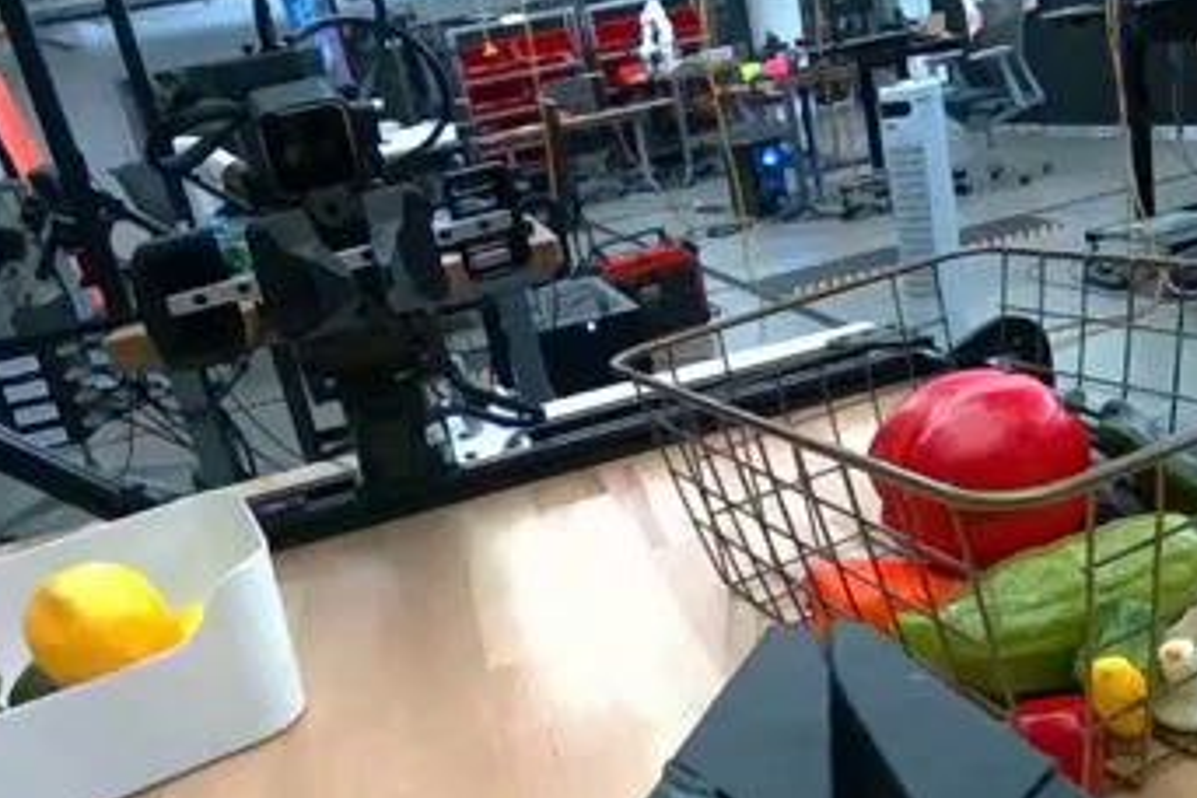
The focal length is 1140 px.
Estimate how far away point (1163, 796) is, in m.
0.353
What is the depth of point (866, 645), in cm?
10.1
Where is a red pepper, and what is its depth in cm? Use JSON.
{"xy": [1069, 715], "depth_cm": 36.1}
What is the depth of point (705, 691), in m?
0.468
